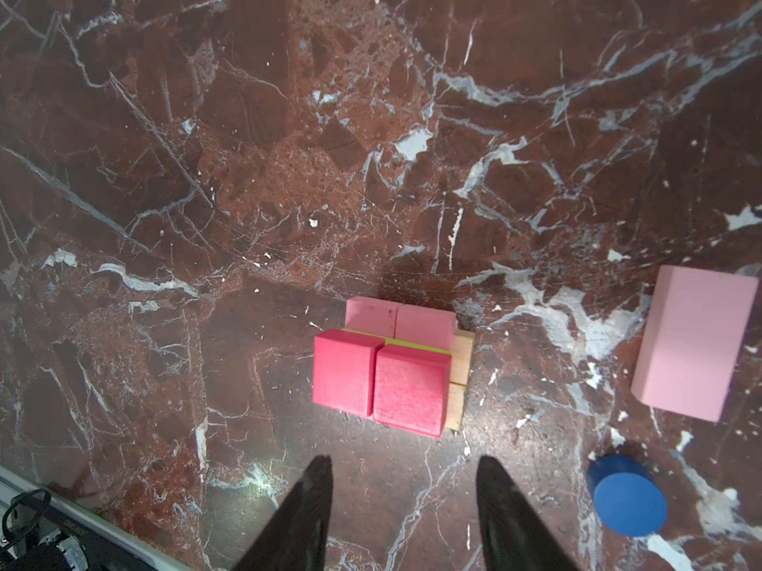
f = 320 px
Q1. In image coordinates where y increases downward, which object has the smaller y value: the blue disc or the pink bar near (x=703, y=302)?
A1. the pink bar

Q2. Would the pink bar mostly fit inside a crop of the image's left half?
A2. no

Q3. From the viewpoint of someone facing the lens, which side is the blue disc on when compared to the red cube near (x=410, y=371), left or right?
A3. left

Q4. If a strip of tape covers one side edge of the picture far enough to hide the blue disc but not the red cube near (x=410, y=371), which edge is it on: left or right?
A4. right

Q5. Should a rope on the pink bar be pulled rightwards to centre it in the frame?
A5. no

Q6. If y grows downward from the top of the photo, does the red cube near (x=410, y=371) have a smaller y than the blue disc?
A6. yes

